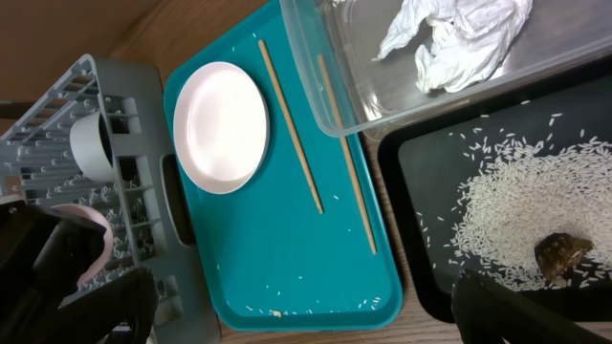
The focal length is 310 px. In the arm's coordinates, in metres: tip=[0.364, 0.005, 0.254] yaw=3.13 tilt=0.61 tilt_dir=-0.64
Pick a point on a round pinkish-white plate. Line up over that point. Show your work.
Round pinkish-white plate: at (222, 122)
Where the gripper would land: (429, 186)
Gap right in the image ≈ -0.291 m
Gap up in the image ≈ 0.075 m
Image right, in the arm's axes = (cos(yaw), sin(yaw)) = (cos(3.13), sin(3.13)) = (-1.000, 0.012)
Image up, in the arm's axes = (-sin(yaw), cos(yaw)) = (-0.012, -1.000)
Move = gap right × image right + gap up × image up = -0.291 × (-1.000, 0.012) + 0.075 × (-0.012, -1.000) = (0.290, -0.078) m
Goal = tip + move = (0.364, 0.005) + (0.290, -0.078) = (0.654, -0.073) m
Length of the move = √(0.290² + (-0.078)²) = 0.300 m
Lined up to begin with (within 0.02 m)? 0.300 ≥ 0.02, so no
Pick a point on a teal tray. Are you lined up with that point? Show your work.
Teal tray: at (290, 262)
Where the gripper would land: (429, 186)
Gap right in the image ≈ -0.172 m
Gap up in the image ≈ -0.115 m
Image right, in the arm's axes = (cos(yaw), sin(yaw)) = (cos(3.13), sin(3.13)) = (-1.000, 0.012)
Image up, in the arm's axes = (-sin(yaw), cos(yaw)) = (-0.012, -1.000)
Move = gap right × image right + gap up × image up = -0.172 × (-1.000, 0.012) + (-0.115) × (-0.012, -1.000) = (0.173, 0.113) m
Goal = tip + move = (0.364, 0.005) + (0.173, 0.113) = (0.537, 0.118) m
Length of the move = √(0.173² + 0.113²) = 0.207 m
Lined up (within 0.02 m)? 0.207 ≥ 0.02, so no
